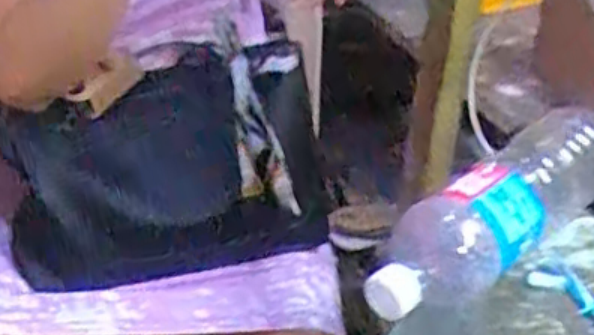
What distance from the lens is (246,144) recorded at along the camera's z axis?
0.94 meters

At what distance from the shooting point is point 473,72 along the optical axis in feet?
2.95

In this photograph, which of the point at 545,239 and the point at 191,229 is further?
the point at 191,229

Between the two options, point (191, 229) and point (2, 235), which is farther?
point (191, 229)

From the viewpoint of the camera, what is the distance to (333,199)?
1.19 meters

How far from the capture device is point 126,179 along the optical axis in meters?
0.89

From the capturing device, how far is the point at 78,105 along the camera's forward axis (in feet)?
2.92

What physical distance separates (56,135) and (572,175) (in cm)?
50.9

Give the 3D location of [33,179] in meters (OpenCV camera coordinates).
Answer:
(-0.269, 0.012, 0.891)

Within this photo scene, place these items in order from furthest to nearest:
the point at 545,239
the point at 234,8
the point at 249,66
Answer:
the point at 234,8 > the point at 249,66 > the point at 545,239

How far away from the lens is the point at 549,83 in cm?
98.2

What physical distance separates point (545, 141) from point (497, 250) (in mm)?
143

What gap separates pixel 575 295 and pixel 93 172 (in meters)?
0.50

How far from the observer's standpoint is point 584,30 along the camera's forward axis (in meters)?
0.95

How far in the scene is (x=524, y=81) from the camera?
0.97m

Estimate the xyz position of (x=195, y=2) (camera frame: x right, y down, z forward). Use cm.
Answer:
(-11.1, -18.1, 95.3)

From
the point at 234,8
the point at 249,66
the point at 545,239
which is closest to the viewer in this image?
the point at 545,239

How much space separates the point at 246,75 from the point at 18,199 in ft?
0.85

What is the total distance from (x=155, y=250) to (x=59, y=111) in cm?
21.7

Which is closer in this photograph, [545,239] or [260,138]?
[545,239]

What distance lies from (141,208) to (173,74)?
151 mm

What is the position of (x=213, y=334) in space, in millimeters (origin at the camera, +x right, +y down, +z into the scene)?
(-92, 185, 958)

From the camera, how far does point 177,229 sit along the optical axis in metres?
1.04
